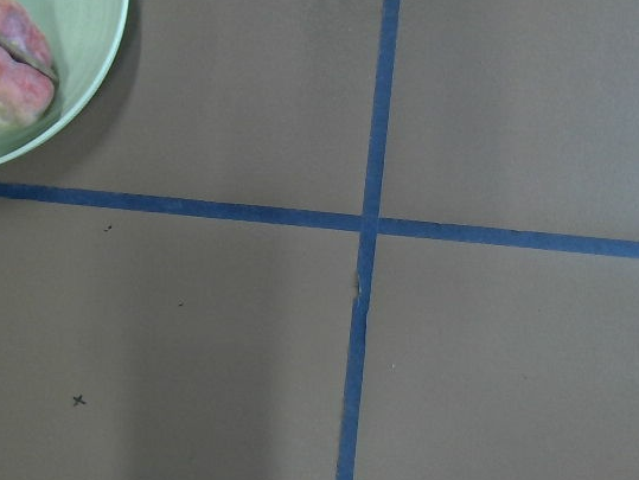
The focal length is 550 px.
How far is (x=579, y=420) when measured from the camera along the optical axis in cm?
33.0

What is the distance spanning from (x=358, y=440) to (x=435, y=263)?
11.7 centimetres

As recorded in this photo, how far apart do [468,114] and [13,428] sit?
340 millimetres

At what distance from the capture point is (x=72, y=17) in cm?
33.4

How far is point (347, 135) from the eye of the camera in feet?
1.109

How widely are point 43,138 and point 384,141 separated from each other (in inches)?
7.77

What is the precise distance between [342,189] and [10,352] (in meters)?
0.228

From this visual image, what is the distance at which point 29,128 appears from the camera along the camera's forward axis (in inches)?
12.66

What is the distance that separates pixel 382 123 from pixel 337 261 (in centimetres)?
8.9

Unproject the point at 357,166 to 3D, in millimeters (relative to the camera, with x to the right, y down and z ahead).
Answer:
(23, -45, 337)

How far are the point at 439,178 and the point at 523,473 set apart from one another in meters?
0.185

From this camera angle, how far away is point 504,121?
13.27 inches

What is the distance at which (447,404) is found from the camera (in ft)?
1.085

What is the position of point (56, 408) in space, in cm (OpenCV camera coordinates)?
(-16.2, 10.4, 33.3)

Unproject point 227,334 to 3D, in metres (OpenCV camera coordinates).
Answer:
(-0.057, 0.058, 0.334)

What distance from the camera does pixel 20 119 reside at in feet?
0.979

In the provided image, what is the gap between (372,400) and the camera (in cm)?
33.1

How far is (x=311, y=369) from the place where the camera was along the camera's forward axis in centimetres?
33.3
